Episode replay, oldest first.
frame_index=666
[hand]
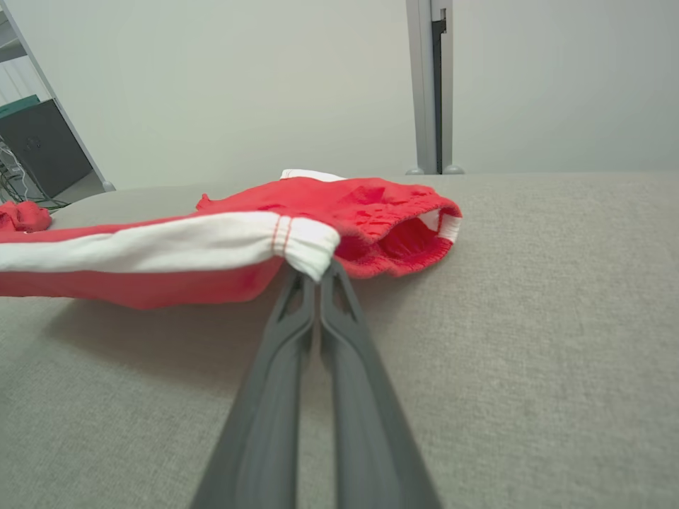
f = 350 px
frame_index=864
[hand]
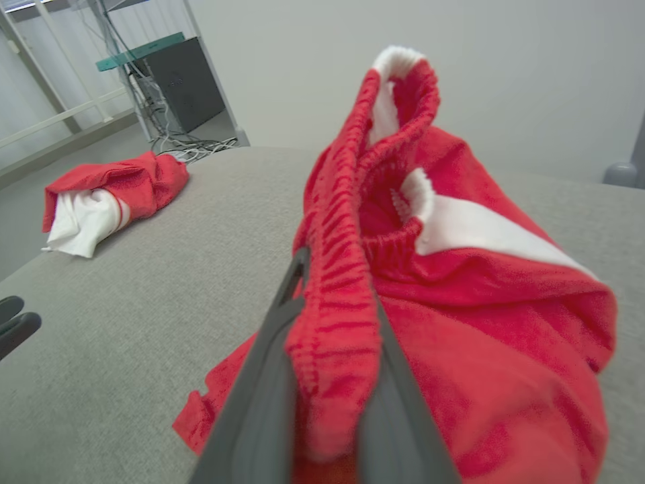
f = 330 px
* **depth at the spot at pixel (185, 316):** 0.25m.
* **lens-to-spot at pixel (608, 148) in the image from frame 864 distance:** 0.45m.
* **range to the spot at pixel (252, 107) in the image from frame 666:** 0.72m.
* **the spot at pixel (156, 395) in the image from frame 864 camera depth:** 0.20m.
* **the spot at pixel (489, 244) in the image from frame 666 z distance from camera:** 0.26m.
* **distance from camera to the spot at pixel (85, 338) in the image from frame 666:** 0.26m.
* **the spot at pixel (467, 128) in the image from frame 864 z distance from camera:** 0.57m.
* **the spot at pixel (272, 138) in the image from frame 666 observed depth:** 0.75m.
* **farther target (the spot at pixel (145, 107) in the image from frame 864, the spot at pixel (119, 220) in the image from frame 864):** The spot at pixel (145, 107) in the image from frame 864.
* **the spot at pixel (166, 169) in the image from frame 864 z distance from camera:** 0.44m.
